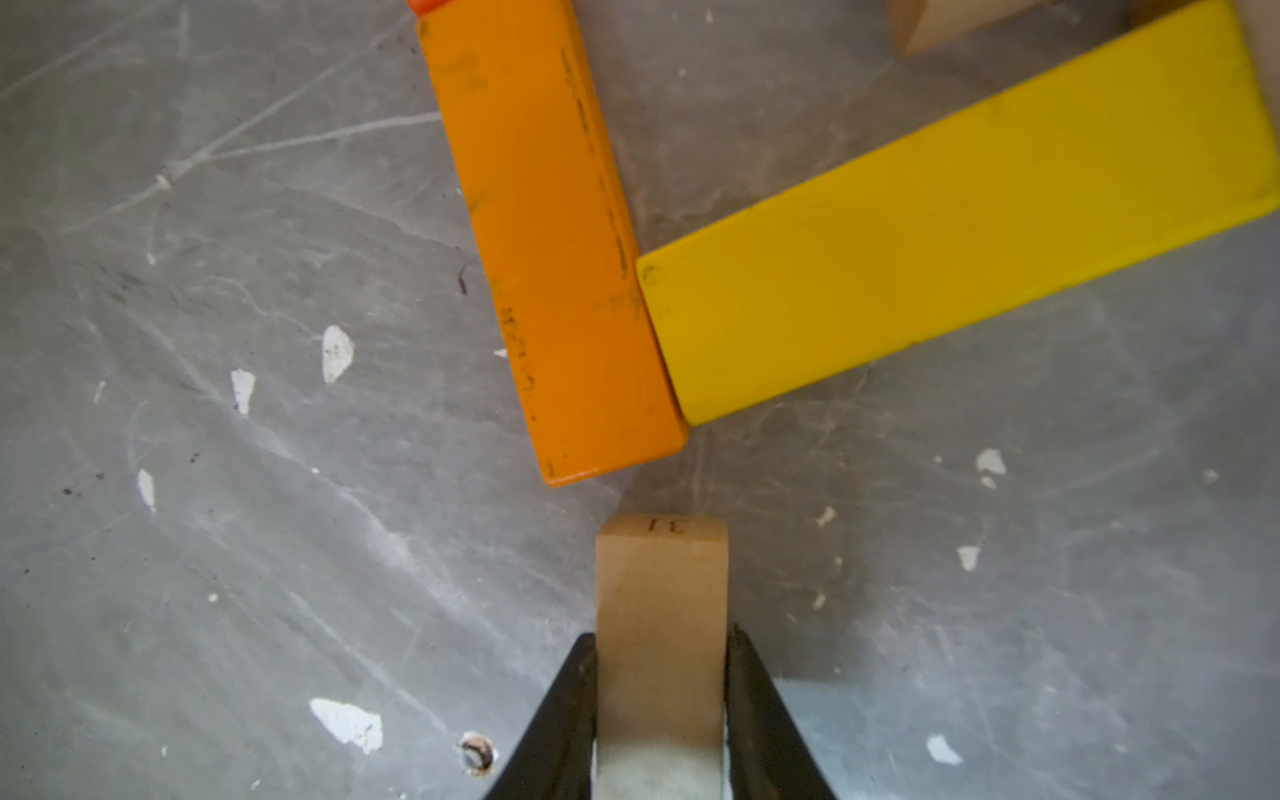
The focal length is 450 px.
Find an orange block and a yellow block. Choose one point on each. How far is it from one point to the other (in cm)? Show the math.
Orange block: at (504, 54), depth ≈ 8.2 cm
Yellow block: at (1122, 157), depth ≈ 6.6 cm
Difference in the image plane ≈ 10.0 cm
Depth difference = 8.2 − 6.6 = 1.6 cm
Straight-line distance = √(difference in the image plane² + depth difference²) = √(10.0² + 1.6²) = 10.1 cm
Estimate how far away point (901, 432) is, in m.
0.09
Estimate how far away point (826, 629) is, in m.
0.09
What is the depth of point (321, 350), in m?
0.11
